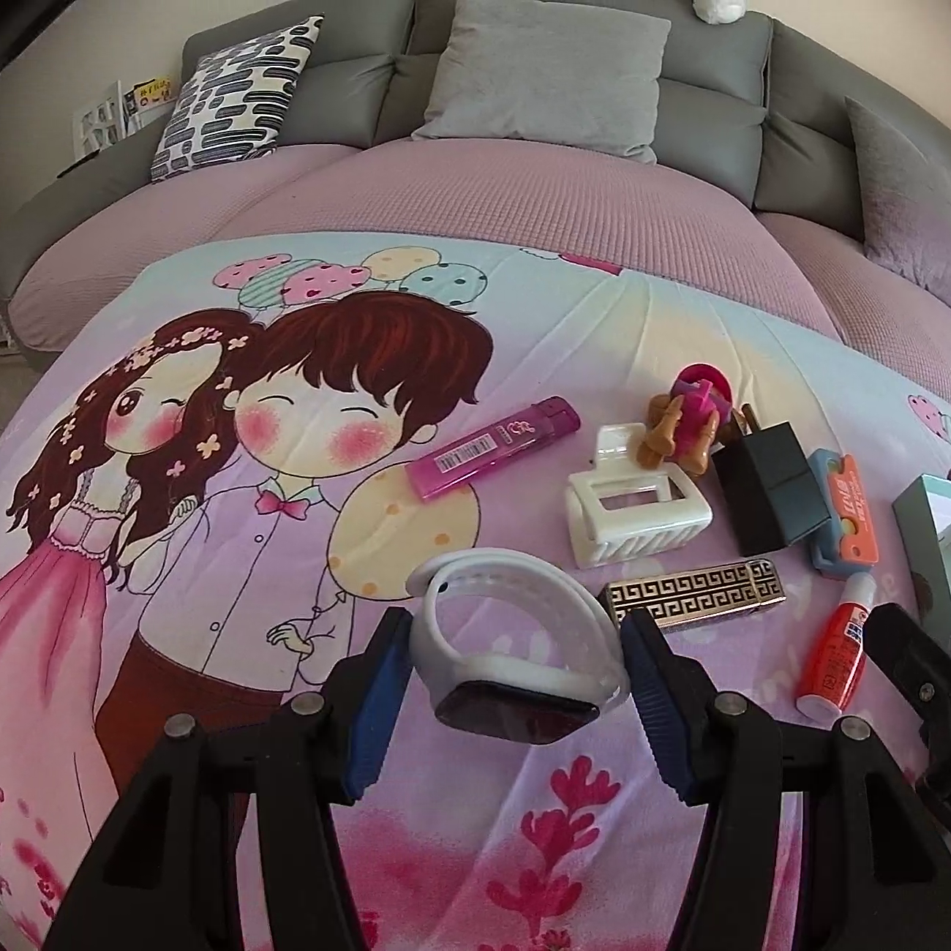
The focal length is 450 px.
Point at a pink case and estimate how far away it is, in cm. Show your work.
Pixel: (494, 445)
Edges: (411, 486), (573, 408)
Apparent size = sqrt((573 - 411)^2 + (486 - 408)^2) = 180 px
Real size: about 8.2 cm
Distance from the camera = focal length * real size / apparent size = 450 * 8.2 / 180 = 20.5 cm
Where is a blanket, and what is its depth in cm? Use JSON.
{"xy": [149, 513], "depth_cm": 16.6}
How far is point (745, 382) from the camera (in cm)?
24.8
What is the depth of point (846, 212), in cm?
56.6
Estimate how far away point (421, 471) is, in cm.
18.5
